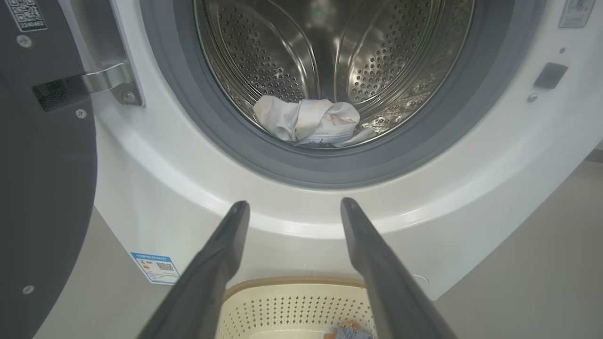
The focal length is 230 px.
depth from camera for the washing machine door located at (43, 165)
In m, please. 0.149
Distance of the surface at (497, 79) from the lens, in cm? 19.6
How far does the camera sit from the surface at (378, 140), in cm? 28.1
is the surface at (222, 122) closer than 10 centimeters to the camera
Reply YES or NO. NO
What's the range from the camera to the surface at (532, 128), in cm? 22.4
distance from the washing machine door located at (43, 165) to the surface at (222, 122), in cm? 13.3
